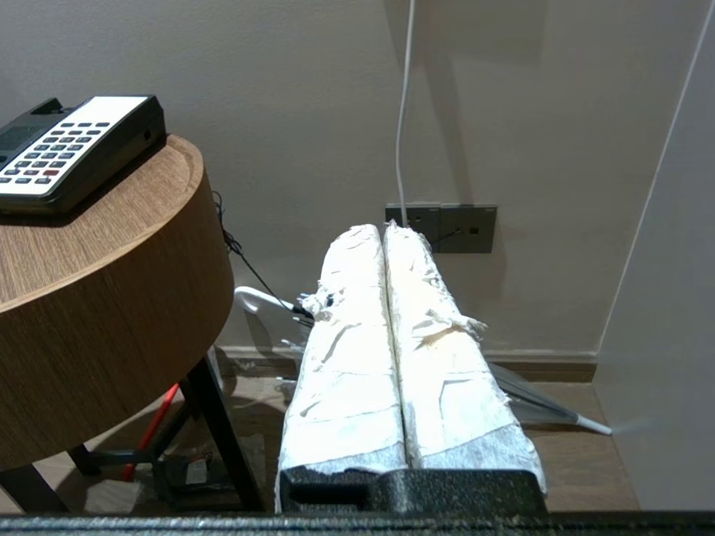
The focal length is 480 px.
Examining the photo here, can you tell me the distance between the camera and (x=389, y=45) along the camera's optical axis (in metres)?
0.637

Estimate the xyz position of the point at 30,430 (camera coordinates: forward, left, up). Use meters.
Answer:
(0.381, 0.268, -0.134)

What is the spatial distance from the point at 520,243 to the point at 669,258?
20.9 cm

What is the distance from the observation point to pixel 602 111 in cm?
66.7

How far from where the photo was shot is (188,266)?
44.5 cm

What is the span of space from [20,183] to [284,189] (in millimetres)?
396

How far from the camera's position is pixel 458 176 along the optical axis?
0.740m

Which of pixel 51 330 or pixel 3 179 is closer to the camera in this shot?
pixel 51 330

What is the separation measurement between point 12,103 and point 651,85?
924 millimetres

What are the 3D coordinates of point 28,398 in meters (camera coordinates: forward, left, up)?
(0.366, 0.259, -0.103)

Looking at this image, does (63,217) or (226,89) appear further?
(226,89)

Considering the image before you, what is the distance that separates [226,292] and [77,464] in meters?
0.627

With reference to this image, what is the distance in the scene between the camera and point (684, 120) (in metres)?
0.642

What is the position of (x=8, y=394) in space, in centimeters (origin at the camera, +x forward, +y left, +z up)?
(35.6, 26.8, -9.7)

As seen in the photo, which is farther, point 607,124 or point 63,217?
point 607,124

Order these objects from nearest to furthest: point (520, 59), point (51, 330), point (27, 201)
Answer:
1. point (51, 330)
2. point (27, 201)
3. point (520, 59)

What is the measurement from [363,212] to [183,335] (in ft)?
1.349

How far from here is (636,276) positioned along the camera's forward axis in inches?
30.57

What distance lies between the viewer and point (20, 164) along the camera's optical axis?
45.8 cm

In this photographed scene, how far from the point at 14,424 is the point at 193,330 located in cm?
16.2

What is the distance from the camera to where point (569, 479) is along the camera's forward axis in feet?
2.676

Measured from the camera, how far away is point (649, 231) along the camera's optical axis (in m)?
0.738

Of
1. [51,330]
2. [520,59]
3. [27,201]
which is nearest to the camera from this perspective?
[51,330]
